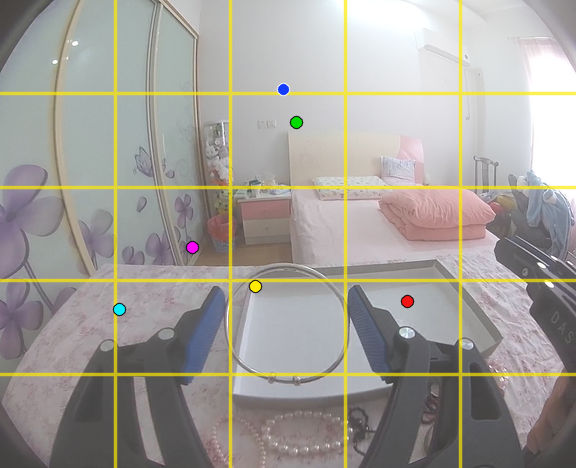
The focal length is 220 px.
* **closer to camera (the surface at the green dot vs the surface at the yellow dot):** the surface at the yellow dot
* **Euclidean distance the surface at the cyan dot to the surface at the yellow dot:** 25.2 cm
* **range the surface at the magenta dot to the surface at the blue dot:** 172.5 cm
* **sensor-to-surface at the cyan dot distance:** 28.7 cm
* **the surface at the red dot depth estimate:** 29.6 cm
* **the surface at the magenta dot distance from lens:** 182.0 cm
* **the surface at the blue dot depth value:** 182.5 cm
